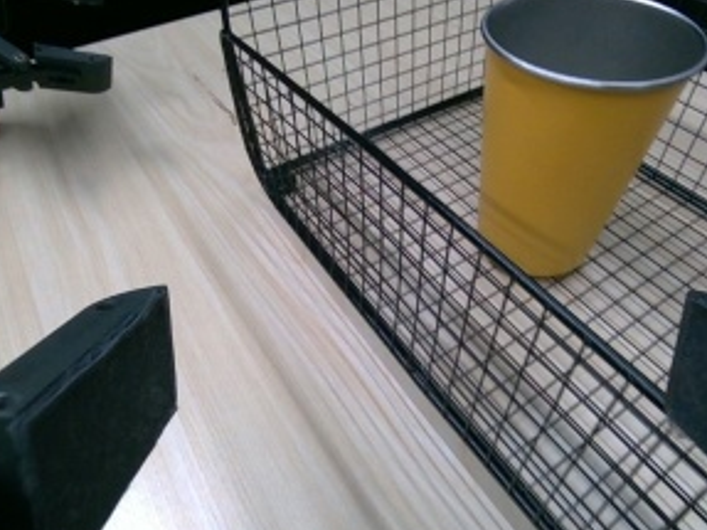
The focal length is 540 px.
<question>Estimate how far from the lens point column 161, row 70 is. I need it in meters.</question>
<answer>0.447 meters</answer>
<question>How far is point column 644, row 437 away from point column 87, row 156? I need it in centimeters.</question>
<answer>36.7 centimeters</answer>
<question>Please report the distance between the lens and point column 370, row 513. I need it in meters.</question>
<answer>0.203 meters</answer>
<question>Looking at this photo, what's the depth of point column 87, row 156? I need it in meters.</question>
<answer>0.368 meters</answer>
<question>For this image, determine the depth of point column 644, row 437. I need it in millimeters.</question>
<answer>212 millimeters</answer>
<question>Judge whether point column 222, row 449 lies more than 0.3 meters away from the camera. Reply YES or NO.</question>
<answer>NO</answer>
